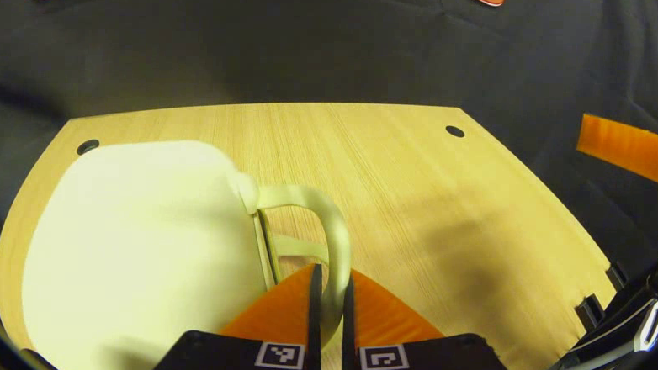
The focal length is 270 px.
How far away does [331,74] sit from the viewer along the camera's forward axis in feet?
1.751

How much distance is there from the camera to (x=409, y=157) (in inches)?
20.48

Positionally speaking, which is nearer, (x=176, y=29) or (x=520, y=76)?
(x=176, y=29)

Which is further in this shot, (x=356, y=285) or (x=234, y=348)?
(x=356, y=285)

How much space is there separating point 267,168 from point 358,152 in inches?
6.95

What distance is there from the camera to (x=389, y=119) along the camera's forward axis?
0.607m

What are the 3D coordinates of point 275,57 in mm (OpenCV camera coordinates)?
(-108, -285, 472)

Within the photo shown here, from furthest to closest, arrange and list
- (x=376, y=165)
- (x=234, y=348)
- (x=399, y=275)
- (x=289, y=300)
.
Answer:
(x=376, y=165), (x=399, y=275), (x=289, y=300), (x=234, y=348)

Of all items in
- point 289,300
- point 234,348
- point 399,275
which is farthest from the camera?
point 399,275

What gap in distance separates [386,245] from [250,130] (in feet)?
1.154

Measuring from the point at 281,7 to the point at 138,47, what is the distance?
29.7cm

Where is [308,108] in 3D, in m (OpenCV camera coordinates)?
(-0.048, -0.200, 0.595)

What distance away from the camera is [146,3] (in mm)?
288

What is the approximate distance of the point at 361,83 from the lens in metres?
0.569

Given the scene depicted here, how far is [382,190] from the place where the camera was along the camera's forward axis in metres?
0.445

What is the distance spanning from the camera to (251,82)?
513mm

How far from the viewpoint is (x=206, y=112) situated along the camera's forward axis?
1.741 ft

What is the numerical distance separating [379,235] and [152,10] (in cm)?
58.9

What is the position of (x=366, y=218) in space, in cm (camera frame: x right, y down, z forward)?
(5.6, 5.7, 40.0)

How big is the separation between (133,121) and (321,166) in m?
0.457

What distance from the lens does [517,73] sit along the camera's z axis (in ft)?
1.955

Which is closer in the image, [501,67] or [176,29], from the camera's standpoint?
[176,29]

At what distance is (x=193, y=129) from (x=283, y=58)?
0.248 metres
